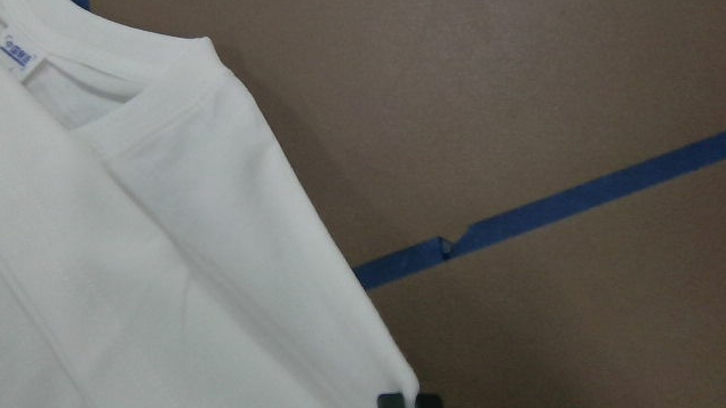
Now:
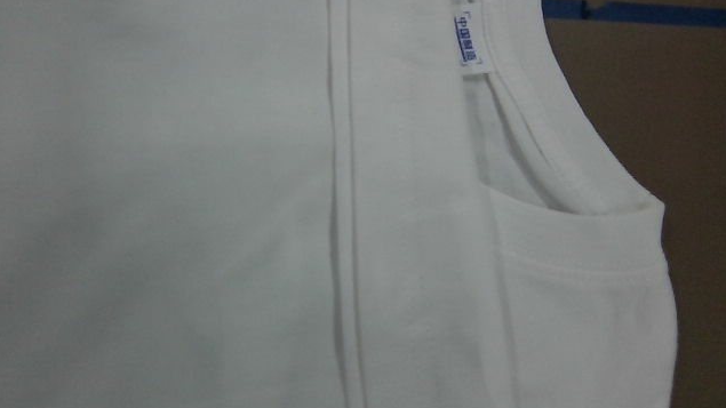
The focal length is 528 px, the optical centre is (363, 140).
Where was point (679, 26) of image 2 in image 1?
[575, 214]
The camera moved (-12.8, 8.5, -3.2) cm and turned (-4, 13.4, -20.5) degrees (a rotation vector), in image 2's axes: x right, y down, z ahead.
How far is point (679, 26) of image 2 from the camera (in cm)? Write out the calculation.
In image 1: (575, 214)
Lens distortion: small
With the camera's turn undone = (575, 214) rotated by (4, -13.4, 20.5) degrees = (413, 218)
Parallax in x = 413 − 679 = -266 px
Pixels from centre = 413 − 363 = 50 px
Depth = (focal length × move right − pixels from centre × move ahead) ÷ parallax = (528 × (-12.8) − 50 × (-3.2)) ÷ (-266) = (-6758.4 − (-160)) ÷ (-266) = -6598.4 ÷ (-266) = 24.8 cm
